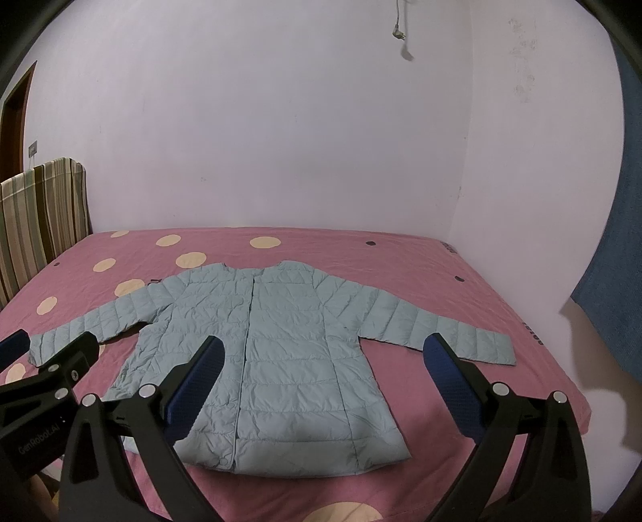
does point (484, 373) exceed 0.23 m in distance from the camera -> yep
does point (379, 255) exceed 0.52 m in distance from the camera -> yep
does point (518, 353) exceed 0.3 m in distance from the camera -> yep
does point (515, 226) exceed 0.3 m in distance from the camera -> yep
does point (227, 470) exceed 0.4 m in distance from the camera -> nope
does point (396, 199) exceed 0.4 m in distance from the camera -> yep
